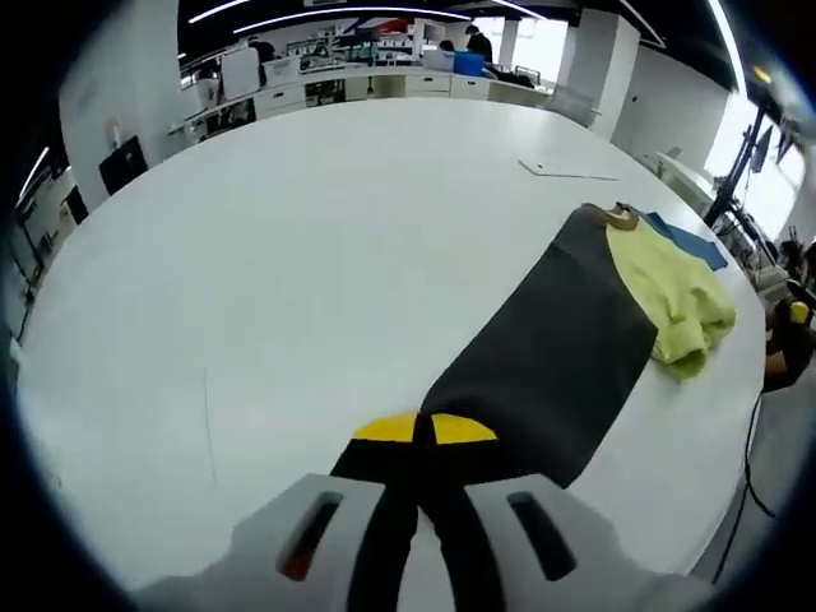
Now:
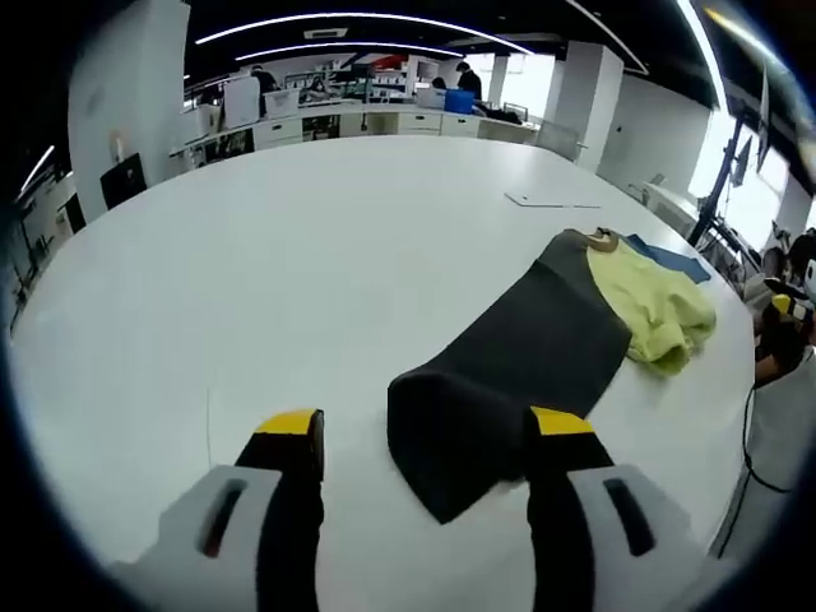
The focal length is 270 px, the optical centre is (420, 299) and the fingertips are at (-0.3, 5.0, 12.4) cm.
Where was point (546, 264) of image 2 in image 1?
[563, 247]
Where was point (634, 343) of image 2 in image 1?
[657, 340]
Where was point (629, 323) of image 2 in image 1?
[650, 315]
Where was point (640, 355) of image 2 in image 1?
[659, 354]
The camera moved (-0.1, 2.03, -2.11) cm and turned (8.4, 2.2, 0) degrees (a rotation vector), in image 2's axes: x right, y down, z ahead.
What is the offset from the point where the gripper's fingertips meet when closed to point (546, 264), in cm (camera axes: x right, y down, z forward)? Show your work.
In image 1: (563, 247)
Lens distortion: too large to triangulate
Depth by eye: about 28.9 cm
Right of the camera: about 14.7 cm
Down from the camera: about -4.1 cm
From the fingertips = (right, down, depth) - fingertips = (14.7, -4.1, 28.9) - (-0.3, 5.0, 12.4) = (15.0, -9.1, 16.5) cm
Between the fingers? no
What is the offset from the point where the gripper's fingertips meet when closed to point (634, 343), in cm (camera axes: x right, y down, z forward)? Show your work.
In image 1: (657, 340)
Lens distortion: significant, but it mostly cancels in the depth
With the camera's turn undone = (657, 340) rotated by (-8.4, -2.2, 0) degrees = (647, 380)
Disparity in y = 380 - 343 = 37 px
Pixels from centre = 380 - 299 = 81 px
Depth = (focal length * move down - pixels from centre * move ahead) / disparity = (270 * 2.03 - 81 * (-2.11)) / 37 = (548.1 - (-170.91)) / 37 = 719.01 / 37 = 19.4 cm
Right of the camera: about 20.4 cm
Down from the camera: about 4.2 cm
From the fingertips = (right, down, depth) - fingertips = (20.4, 4.2, 19.4) - (-0.3, 5.0, 12.4) = (20.7, -0.8, 7.0) cm
Between the fingers? no
